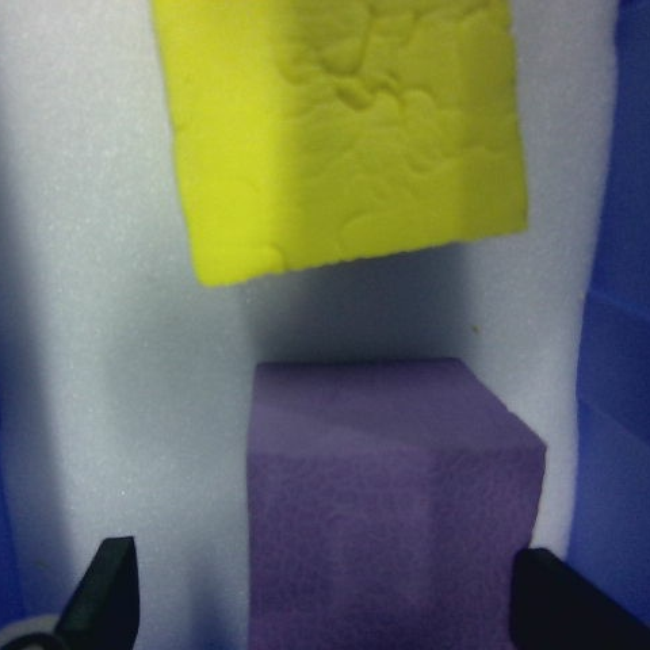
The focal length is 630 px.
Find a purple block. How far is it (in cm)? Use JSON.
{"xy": [390, 507], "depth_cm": 13.3}
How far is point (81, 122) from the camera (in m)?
0.172
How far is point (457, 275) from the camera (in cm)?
18.4
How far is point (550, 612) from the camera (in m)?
0.122
